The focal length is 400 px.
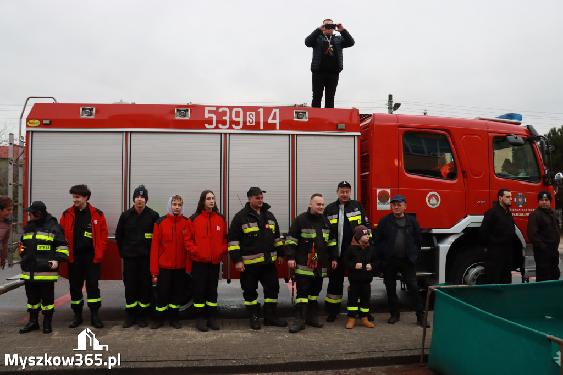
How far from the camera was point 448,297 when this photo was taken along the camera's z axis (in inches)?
148

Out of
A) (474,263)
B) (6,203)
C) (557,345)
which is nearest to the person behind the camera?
(557,345)

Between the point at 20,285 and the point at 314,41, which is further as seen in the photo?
the point at 314,41

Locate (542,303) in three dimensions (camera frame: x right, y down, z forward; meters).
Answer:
(2.96, 1.32, 4.55)

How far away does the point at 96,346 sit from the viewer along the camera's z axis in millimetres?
4387

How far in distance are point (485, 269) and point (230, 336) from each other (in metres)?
3.72

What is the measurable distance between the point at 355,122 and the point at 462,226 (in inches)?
85.6

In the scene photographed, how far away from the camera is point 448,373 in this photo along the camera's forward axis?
12.2ft

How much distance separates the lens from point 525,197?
618 cm

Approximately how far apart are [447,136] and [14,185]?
6219mm

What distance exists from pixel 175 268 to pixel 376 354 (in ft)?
8.67

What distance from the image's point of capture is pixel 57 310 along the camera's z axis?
630 cm

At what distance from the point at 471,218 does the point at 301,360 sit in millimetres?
3449

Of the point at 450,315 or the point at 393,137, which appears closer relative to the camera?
the point at 450,315

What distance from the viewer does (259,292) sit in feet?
26.3

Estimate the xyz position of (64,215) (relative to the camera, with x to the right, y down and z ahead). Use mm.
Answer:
(-2795, 364, 5168)

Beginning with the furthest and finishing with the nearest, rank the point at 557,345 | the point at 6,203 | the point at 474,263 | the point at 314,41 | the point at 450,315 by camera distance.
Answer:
the point at 314,41 → the point at 474,263 → the point at 6,203 → the point at 450,315 → the point at 557,345

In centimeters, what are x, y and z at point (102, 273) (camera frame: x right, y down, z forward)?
(-248, 119, 556)

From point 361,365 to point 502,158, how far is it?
4008 mm

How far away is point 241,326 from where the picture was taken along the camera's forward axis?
5.29m

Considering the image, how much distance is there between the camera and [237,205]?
224 inches

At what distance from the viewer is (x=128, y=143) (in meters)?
5.62

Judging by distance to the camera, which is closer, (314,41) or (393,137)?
(393,137)
